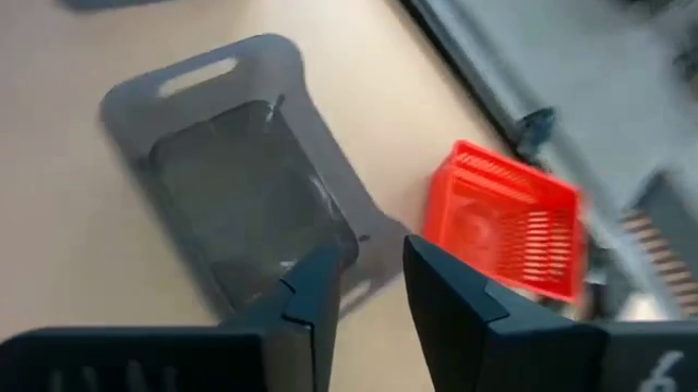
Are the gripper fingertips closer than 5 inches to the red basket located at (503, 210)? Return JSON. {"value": false}
